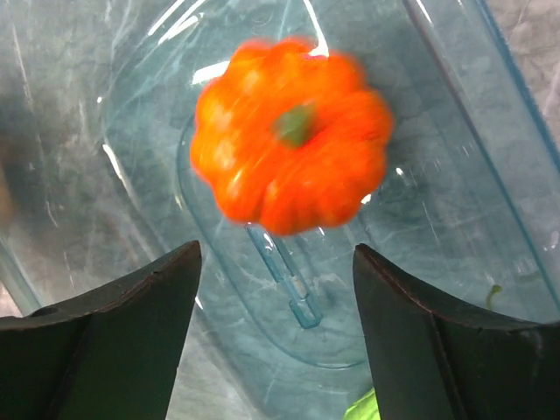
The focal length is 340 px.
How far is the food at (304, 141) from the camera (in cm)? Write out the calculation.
Real size ≈ 7.8 cm
Opposite edges: (197, 108), (385, 166)
Size in the image = √((385 − 197)² + (166 − 108)²) = 197 px
Distance = focal length × real size ÷ size in the image = 340 × 7.8 ÷ 197 = 13.5 cm
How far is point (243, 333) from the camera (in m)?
0.241
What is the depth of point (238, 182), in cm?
12.7
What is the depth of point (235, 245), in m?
0.221
